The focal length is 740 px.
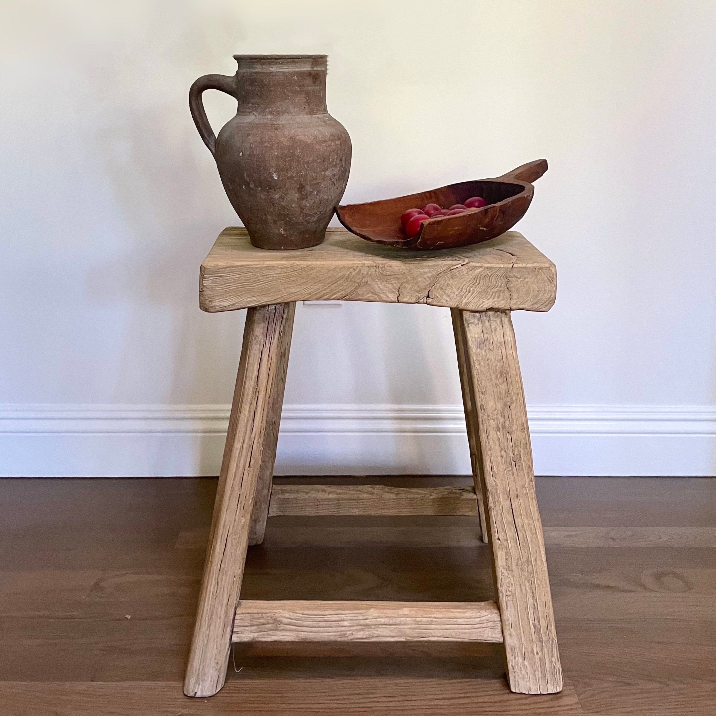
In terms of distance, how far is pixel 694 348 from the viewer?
1.59 metres

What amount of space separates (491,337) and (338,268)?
0.22m

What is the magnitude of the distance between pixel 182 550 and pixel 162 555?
0.04 meters

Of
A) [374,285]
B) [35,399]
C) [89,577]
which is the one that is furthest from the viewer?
[35,399]

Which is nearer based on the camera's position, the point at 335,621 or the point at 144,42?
the point at 335,621

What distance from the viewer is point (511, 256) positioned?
39.3 inches

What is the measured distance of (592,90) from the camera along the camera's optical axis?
143 centimetres

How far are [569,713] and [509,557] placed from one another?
226 mm

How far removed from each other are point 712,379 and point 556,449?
0.37 m

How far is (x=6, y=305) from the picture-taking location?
5.15 feet

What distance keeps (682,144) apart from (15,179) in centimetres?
134

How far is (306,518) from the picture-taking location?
1519 mm

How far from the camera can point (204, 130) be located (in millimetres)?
1083

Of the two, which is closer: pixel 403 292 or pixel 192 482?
pixel 403 292

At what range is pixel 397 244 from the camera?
99cm

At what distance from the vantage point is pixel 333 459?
1.65 meters

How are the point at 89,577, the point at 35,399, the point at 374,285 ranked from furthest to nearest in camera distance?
1. the point at 35,399
2. the point at 89,577
3. the point at 374,285

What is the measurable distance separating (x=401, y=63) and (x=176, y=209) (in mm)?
531

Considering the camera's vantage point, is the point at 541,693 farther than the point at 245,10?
No

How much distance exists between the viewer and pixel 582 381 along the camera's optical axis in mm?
1609

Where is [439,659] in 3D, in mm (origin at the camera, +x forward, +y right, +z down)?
(1124, 124, 458)

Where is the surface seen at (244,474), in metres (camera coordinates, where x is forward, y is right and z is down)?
(1.02, -0.16, 0.16)

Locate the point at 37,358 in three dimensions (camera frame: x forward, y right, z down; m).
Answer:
(1.60, -0.69, 0.00)
